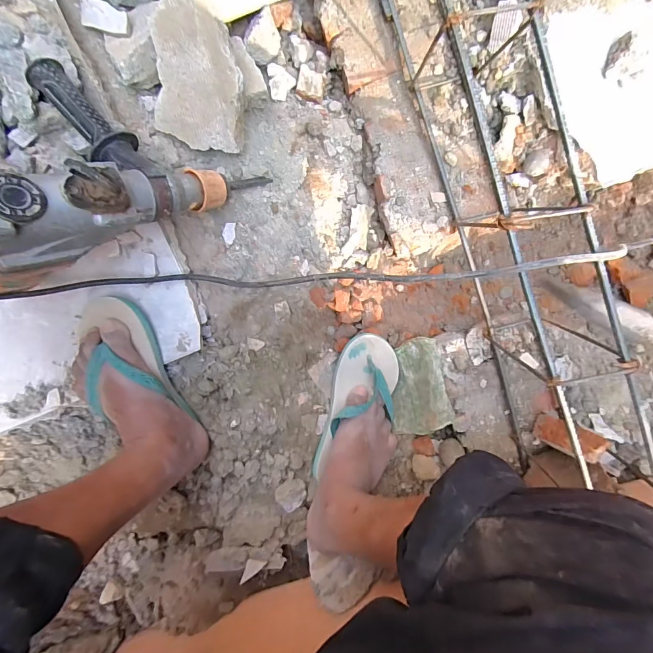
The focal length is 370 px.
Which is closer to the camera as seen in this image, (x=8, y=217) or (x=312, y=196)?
(x=8, y=217)

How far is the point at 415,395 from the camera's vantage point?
636mm

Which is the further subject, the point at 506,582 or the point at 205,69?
the point at 205,69

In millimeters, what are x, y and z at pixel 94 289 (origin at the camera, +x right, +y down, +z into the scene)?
(-337, -55, 550)

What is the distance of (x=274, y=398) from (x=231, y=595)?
1.160 ft

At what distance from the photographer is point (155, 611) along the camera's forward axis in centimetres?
65.4

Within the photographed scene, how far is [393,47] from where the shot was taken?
515 mm

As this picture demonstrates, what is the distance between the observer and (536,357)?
0.593 metres

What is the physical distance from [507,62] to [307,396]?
23.07 inches

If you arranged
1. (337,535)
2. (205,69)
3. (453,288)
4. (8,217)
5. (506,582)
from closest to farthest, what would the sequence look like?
(506,582) → (8,217) → (205,69) → (337,535) → (453,288)

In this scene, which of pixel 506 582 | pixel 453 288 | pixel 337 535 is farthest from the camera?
pixel 453 288

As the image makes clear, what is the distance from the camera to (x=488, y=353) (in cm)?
59.3

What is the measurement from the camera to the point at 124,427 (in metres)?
0.514

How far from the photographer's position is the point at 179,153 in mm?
547

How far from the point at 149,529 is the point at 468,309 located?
68.3 centimetres

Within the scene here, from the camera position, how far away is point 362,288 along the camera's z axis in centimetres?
63.5

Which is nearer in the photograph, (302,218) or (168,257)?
(168,257)

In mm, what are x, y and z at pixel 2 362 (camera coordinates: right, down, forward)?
(-479, 51, 569)

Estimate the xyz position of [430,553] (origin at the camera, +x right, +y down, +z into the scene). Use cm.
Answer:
(9.5, 20.4, 34.4)

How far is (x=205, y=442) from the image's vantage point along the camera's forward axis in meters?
0.594

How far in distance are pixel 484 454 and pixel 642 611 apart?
19.6cm

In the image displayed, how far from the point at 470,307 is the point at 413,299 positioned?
4.12 inches

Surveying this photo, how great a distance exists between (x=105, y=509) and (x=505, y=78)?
0.738 metres
